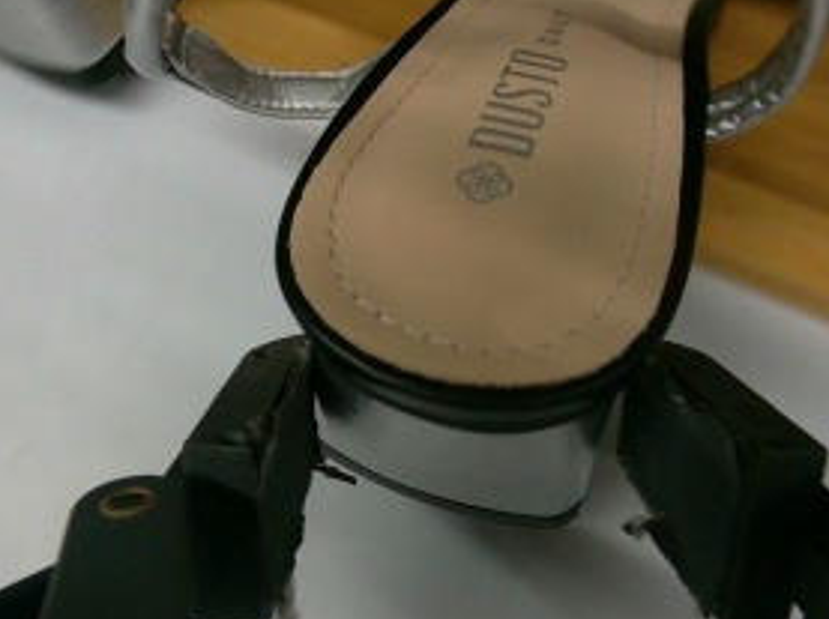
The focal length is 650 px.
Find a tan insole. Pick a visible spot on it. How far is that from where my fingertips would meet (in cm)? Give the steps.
Where the fingertips would meet: at (463, 381), depth ≈ 11.2 cm
Tan insole: at (486, 231), depth ≈ 8.8 cm
Forward = object depth - fingertip depth = 8.8 - 11.2 = -2.4 cm
Right of the fingertips ≈ 0.1 cm
Down from the fingertips ≈ -2.2 cm
Total distance = √(forward² + right² + down²) = √((-2.4)² + 0.1² + (-2.2)²) = 3.3 cm
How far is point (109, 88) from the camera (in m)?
0.187
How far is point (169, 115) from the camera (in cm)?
18.2
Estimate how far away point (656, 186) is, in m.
0.091
